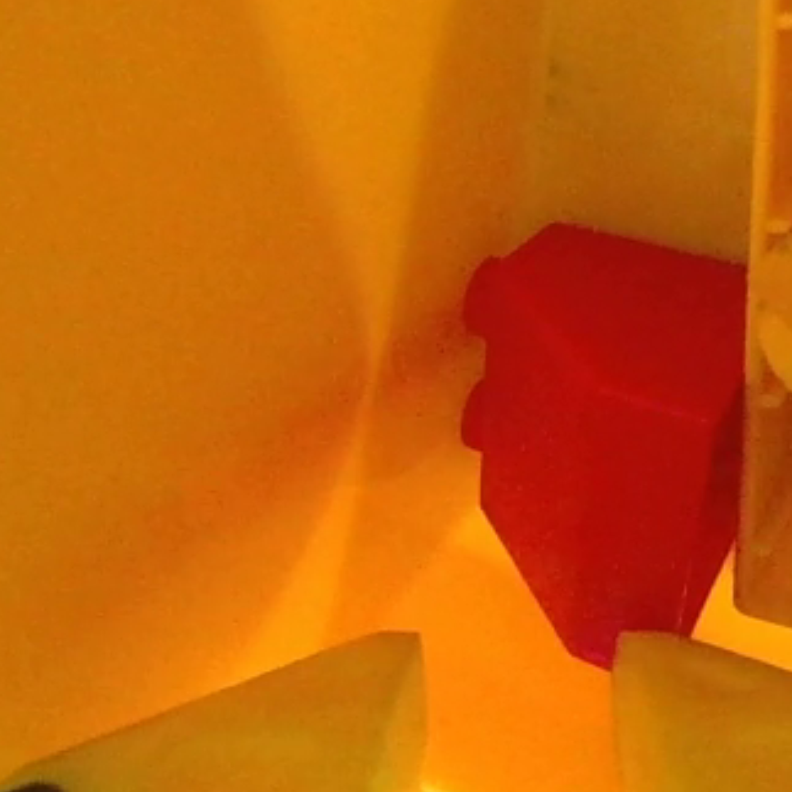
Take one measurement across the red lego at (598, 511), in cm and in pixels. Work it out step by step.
Real size ≈ 4.4 cm
Opposite edges: (594, 663), (607, 234)
Apparent size = √((607 − 594)² + (663 − 234)²) = 429 px
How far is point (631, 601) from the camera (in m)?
0.087
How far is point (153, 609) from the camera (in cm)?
8.1
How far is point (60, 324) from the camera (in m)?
0.065
